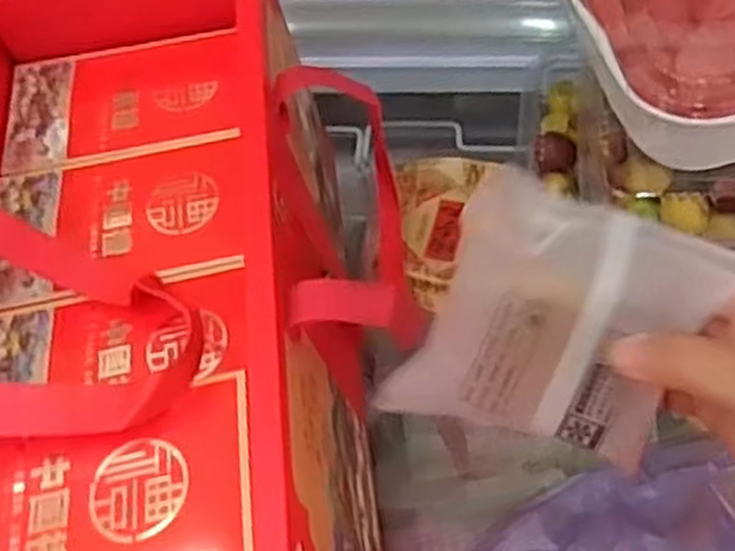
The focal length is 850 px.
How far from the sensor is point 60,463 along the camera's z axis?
0.403m

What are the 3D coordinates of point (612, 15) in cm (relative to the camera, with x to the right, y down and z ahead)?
(13.8, -14.7, 45.6)

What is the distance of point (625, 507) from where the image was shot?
50.3 cm

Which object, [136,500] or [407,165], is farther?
[407,165]

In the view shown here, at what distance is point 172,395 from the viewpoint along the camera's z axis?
0.406 m

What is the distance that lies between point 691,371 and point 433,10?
705 mm

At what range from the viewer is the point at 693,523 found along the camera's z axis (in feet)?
1.573

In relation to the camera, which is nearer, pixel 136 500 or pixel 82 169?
pixel 136 500

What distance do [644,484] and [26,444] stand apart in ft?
1.121

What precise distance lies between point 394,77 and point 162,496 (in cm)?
45.4

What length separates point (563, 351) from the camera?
321mm

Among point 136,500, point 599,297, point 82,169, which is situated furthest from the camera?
point 82,169

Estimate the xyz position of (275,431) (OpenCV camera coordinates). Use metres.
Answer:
(-0.038, 0.068, 0.385)

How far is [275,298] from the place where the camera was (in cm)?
42.0

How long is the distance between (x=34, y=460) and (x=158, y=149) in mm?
218

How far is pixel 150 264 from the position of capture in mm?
504

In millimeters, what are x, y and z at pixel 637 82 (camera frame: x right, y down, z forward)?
(147, -105, 442)

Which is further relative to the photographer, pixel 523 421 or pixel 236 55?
pixel 236 55

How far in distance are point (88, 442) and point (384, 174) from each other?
0.259 meters

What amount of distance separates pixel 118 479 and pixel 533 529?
25.0 centimetres

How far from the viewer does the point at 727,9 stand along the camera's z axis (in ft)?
1.454

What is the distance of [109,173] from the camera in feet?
1.798

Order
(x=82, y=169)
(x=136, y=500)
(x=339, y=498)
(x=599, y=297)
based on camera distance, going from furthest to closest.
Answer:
(x=82, y=169), (x=339, y=498), (x=136, y=500), (x=599, y=297)
